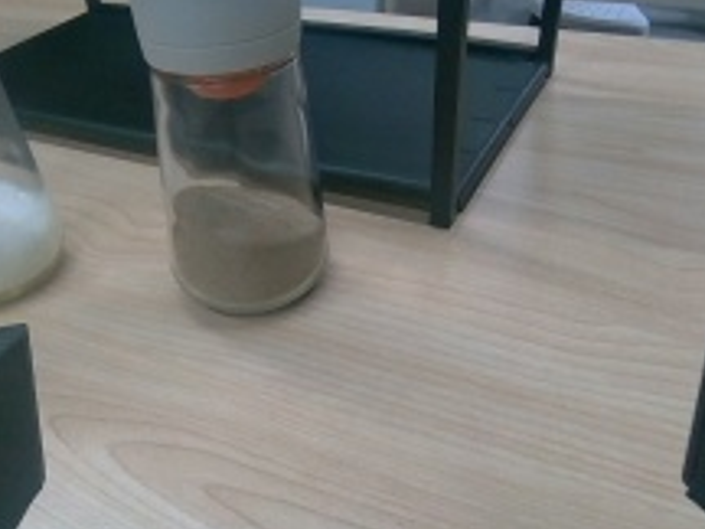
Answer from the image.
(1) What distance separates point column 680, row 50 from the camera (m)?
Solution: 0.552
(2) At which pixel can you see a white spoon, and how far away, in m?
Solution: White spoon not found.
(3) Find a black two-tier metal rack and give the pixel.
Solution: column 376, row 86
